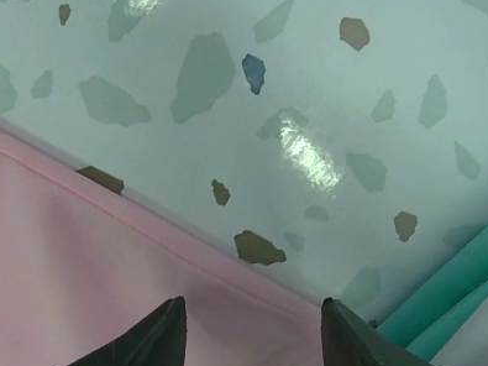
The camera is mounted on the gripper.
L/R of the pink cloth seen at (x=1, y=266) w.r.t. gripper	left
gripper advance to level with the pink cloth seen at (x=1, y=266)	1.4 centimeters
